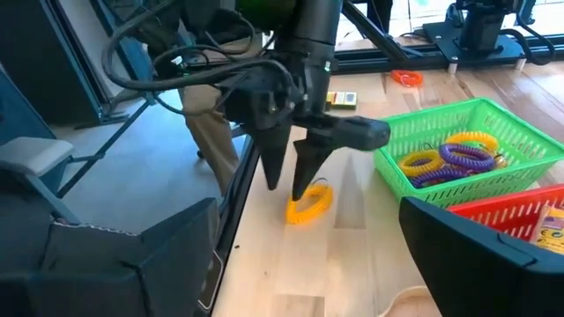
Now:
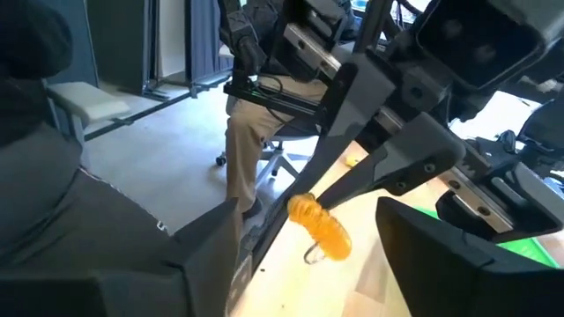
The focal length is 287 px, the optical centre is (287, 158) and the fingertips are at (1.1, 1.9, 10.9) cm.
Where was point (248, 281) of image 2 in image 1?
[224, 263]
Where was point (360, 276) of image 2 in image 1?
[337, 211]
